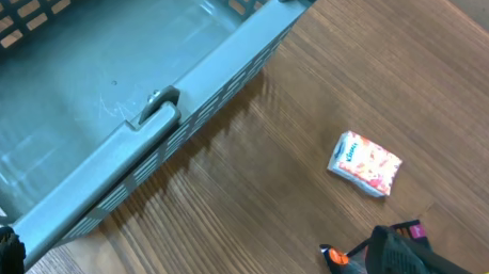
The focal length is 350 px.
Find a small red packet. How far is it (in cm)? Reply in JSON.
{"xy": [363, 163], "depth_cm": 40.2}
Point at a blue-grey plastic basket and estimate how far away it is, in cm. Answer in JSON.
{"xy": [58, 46], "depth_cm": 43.0}
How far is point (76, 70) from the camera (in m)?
0.423
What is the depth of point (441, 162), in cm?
44.4
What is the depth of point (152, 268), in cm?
37.9
